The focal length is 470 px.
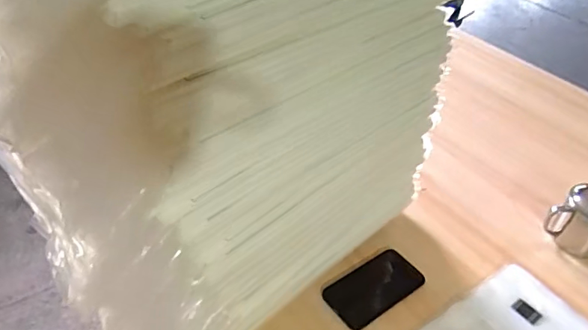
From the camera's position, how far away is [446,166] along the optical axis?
91.4 centimetres

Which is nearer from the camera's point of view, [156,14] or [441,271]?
[156,14]

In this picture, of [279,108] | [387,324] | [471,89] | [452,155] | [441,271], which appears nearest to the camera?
[279,108]

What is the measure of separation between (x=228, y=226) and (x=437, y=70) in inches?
12.23

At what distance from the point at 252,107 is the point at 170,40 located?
0.109m

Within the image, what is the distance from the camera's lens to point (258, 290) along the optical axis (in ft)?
1.762

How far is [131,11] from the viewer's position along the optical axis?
0.805 feet

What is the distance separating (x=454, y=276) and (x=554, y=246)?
0.199 metres

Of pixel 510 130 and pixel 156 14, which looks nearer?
pixel 156 14

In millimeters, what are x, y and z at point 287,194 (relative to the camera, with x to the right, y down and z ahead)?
(-7, 28, 456)

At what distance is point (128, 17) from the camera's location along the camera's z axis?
246mm

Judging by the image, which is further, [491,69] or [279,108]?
[491,69]

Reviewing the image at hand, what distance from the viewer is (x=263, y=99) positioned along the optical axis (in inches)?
14.24

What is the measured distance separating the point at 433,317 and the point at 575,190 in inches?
13.09

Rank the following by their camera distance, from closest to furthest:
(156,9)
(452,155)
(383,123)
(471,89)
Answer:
(156,9), (383,123), (452,155), (471,89)

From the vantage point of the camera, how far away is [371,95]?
478 millimetres

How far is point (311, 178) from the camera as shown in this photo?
0.477 m

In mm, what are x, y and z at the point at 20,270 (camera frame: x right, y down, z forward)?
(-963, 370, 1685)

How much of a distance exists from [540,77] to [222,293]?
97.9 cm

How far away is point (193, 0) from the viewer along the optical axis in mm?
264

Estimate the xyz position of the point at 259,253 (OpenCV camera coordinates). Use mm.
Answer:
(-35, 90, 481)

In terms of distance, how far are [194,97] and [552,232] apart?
696mm

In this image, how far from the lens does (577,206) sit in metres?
0.741
